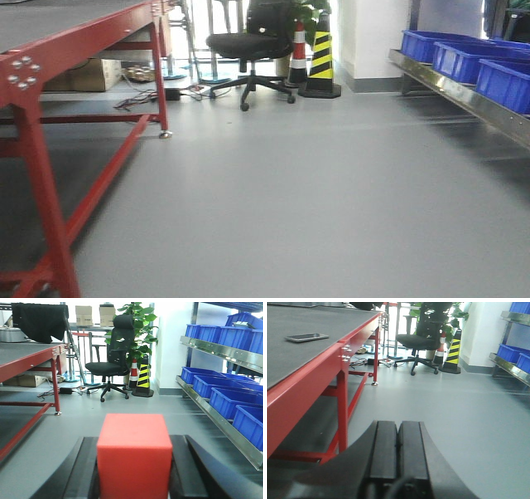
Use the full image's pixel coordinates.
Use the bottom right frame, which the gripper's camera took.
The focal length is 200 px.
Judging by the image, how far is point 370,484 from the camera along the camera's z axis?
0.077 m

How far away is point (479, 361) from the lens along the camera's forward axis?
2962 millimetres

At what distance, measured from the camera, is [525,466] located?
4.476ft

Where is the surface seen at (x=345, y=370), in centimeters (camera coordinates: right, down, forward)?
(-21.7, -8.9, 90.5)

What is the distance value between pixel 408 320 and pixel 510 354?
1.405 metres

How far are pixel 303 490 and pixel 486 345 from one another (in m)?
3.161

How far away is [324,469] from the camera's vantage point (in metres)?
0.075

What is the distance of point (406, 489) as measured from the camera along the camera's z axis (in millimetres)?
76

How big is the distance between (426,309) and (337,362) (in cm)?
255.7

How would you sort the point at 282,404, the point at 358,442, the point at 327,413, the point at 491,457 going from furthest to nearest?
the point at 327,413
the point at 491,457
the point at 282,404
the point at 358,442

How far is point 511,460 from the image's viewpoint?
4.623ft

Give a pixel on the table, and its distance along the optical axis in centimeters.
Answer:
[292, 396], 42.2 centimeters

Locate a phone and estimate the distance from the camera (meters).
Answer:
(306, 338), 0.722 meters

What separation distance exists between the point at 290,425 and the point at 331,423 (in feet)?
4.086

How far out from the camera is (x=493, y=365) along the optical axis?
2955mm

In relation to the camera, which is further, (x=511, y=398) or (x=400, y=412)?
(x=511, y=398)

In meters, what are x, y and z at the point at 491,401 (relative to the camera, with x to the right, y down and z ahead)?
(1.069, 0.120, 2.214)

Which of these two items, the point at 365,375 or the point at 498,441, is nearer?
the point at 498,441

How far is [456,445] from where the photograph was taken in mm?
1499
